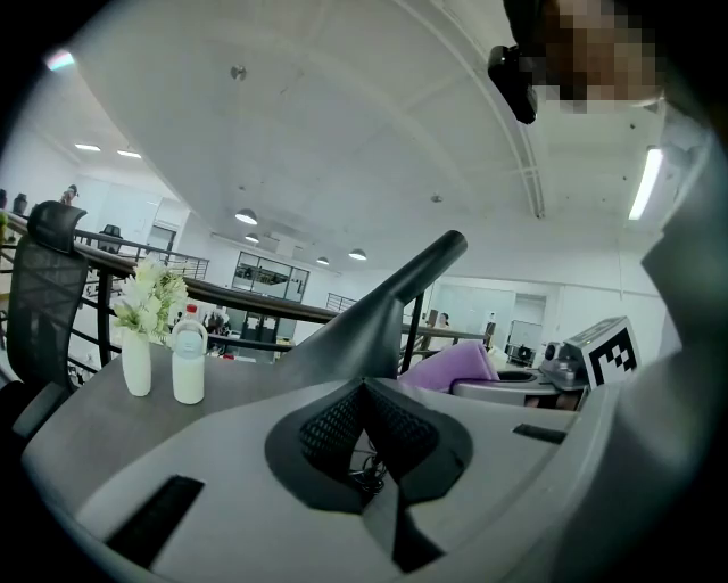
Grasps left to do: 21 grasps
Operator: Distance from pixel (270, 159) to the cloth at pixel (449, 368)? Answer in inches.
Robot: roughly 161.6in
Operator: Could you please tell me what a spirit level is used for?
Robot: A spirit level is used to check whether a surface is perfectly horizontal or vertical.
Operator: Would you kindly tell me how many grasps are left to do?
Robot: There are 21 grasps left to do.
Operator: The shade at pixel (387, 302) from pixel (256, 379), distance? Answer in inches.
Robot: roughly 23.5in
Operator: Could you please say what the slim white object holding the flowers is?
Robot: A vase.
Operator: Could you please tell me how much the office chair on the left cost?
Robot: Sorry, the photo can't show that.
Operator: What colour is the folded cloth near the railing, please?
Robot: The folded cloth is purple.
